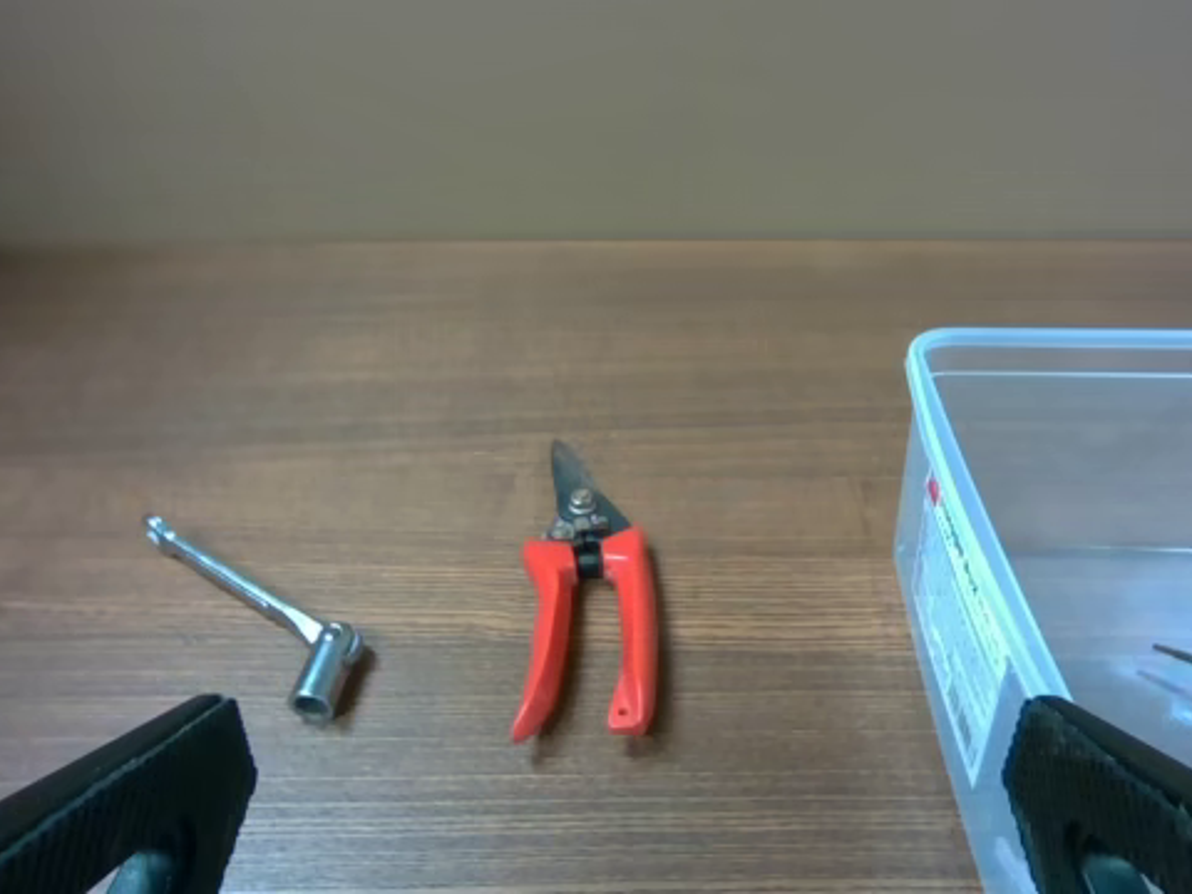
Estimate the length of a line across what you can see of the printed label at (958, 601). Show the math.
Physical size ≈ 7.3 cm
Endpoints: (929, 478), (988, 729)
Size in the image = √((988 − 929)² + (729 − 478)²) = 258 px
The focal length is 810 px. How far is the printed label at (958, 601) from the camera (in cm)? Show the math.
Depth = focal length × physical size ÷ size in the image = 810 × 7.3 ÷ 258 = 22.9 cm
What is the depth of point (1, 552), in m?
0.358
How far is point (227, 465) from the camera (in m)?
0.406
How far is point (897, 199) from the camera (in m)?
0.594
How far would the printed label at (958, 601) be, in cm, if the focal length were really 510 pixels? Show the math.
Depth = focal length × physical size ÷ size in the image = 510 × 7.3 ÷ 258 = 14.4 cm
